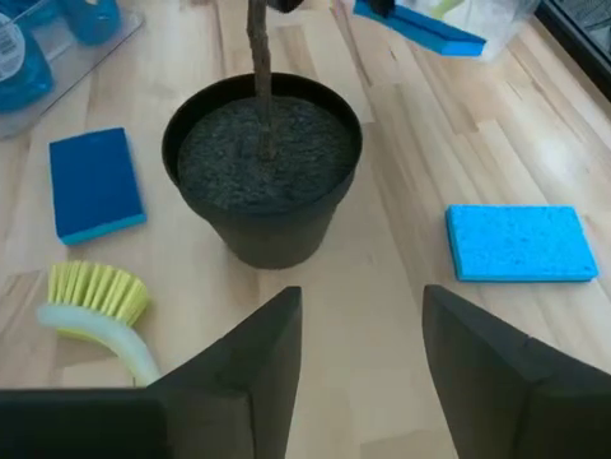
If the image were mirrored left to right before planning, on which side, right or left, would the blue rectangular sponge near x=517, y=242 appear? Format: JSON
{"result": "left"}

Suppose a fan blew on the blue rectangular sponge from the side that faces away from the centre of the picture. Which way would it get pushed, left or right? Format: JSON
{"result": "left"}

